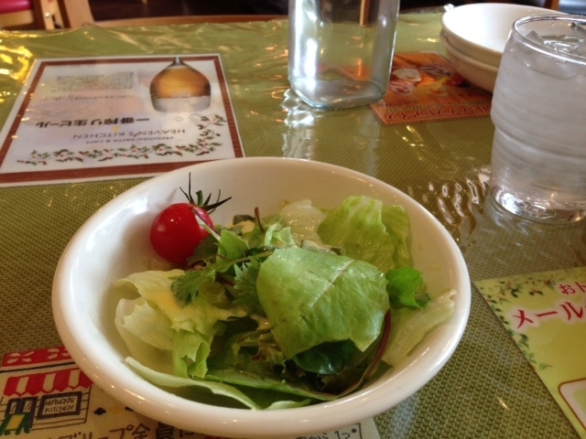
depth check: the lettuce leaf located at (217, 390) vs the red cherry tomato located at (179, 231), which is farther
Of the lettuce leaf located at (217, 390) and the red cherry tomato located at (179, 231), the more distant from the viewpoint is the red cherry tomato.
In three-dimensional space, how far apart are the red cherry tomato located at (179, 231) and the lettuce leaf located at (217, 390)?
The direct distance between the red cherry tomato located at (179, 231) and the lettuce leaf located at (217, 390) works out to 8 centimetres.
